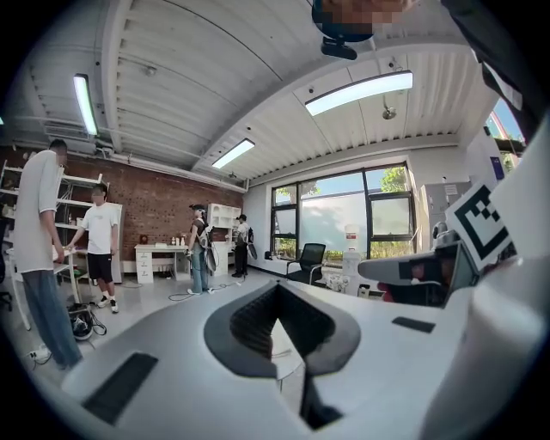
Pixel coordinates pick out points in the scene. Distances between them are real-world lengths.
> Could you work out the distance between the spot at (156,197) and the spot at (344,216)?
4.17 m.
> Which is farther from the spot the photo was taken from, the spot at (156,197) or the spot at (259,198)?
The spot at (259,198).
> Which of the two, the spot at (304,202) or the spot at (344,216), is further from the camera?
The spot at (304,202).
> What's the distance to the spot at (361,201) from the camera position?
2.33 m.
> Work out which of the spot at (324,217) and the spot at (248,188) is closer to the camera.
The spot at (324,217).
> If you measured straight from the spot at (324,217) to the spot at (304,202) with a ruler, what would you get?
0.66 m.
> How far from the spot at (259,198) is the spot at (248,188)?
0.67 m.
